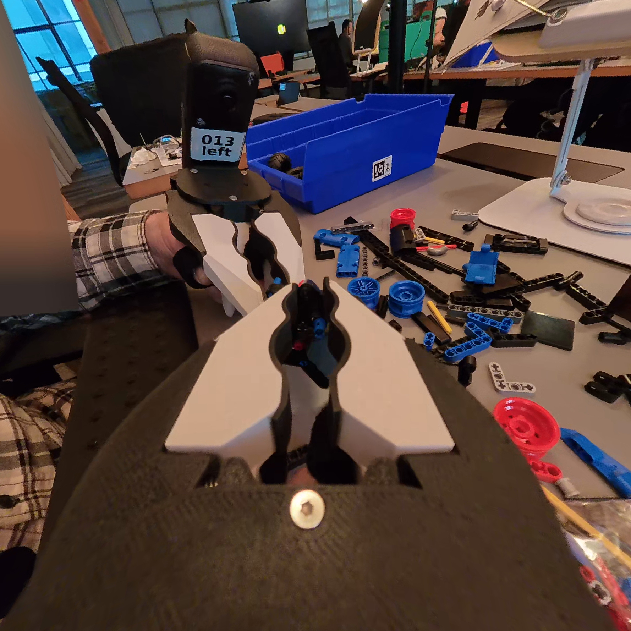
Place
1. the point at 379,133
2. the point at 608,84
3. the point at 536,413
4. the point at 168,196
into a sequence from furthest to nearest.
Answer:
1. the point at 608,84
2. the point at 379,133
3. the point at 168,196
4. the point at 536,413

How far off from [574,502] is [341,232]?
1.034 feet

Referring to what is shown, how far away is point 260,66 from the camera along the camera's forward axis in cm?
349.1

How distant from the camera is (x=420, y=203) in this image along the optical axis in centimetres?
42.2

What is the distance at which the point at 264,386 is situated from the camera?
7.8cm

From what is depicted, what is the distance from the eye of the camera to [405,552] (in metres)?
0.045

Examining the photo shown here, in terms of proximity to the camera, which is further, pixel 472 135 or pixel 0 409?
pixel 472 135

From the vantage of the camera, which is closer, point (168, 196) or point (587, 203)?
point (168, 196)

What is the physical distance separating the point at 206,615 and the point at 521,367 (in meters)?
0.237

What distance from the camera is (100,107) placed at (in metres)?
4.047

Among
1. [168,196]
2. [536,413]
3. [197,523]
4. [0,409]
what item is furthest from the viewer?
[0,409]

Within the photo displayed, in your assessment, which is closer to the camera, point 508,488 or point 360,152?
point 508,488

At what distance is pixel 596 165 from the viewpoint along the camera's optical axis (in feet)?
1.411

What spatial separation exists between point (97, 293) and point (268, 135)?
40.9 centimetres

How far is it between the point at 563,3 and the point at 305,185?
288mm

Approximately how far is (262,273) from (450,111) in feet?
9.015

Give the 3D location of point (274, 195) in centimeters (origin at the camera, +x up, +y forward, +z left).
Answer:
(10.3, 24.0, 3.6)

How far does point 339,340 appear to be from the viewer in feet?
0.336

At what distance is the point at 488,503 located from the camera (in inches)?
2.17

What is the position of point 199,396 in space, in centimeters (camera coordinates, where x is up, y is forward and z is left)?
(-2.1, 7.4, 3.0)

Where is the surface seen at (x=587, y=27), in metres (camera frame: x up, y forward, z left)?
(0.234, 0.233, -0.219)

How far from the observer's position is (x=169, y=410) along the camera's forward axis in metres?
0.070

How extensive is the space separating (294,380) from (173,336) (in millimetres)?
121
